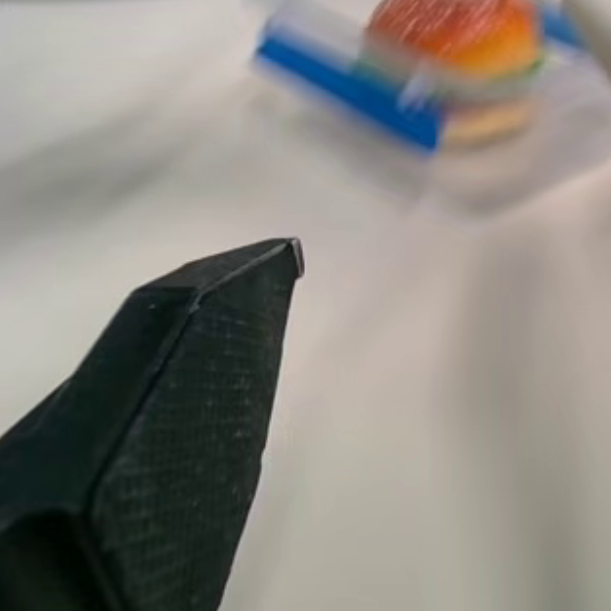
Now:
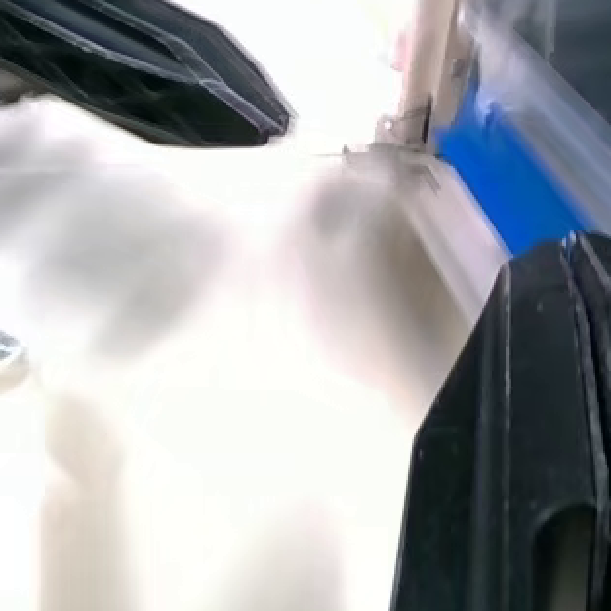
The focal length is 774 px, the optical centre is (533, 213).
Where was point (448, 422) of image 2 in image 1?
on the gripper
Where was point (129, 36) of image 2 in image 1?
moved
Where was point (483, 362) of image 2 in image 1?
on the gripper
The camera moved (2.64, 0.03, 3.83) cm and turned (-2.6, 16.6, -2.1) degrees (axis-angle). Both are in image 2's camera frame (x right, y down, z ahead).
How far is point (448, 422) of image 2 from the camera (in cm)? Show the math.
Match in image 1: it moves with the camera, so can't triangulate
Depth by eye ~ 6.4 cm
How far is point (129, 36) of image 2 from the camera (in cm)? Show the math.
Match in image 1: it moved, so can't triangulate
Depth by eye ~ 18.9 cm
